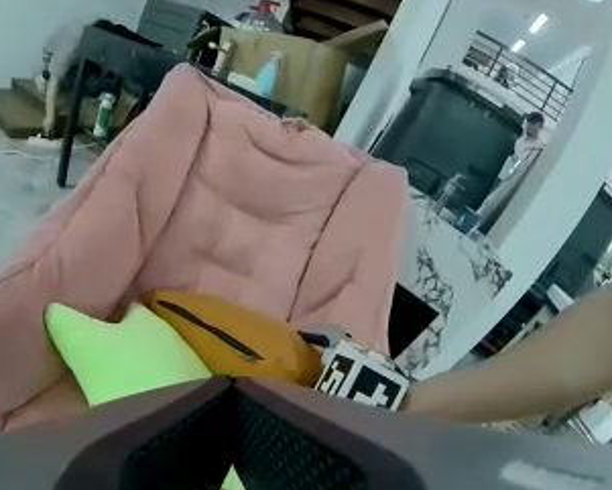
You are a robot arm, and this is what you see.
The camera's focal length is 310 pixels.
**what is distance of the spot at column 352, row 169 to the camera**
29.2 inches

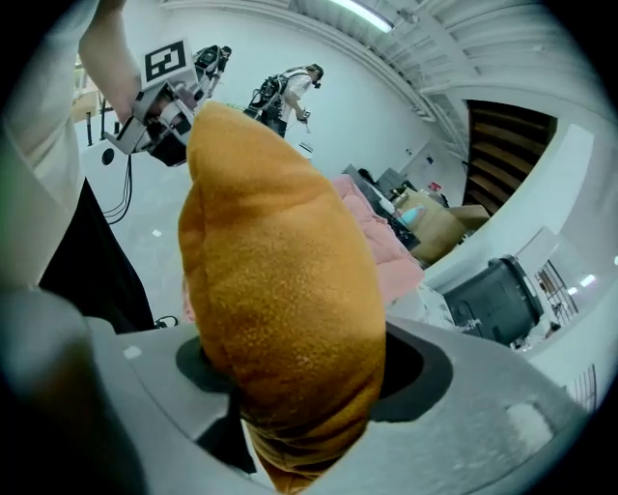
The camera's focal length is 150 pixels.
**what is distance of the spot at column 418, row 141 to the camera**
90.7 inches

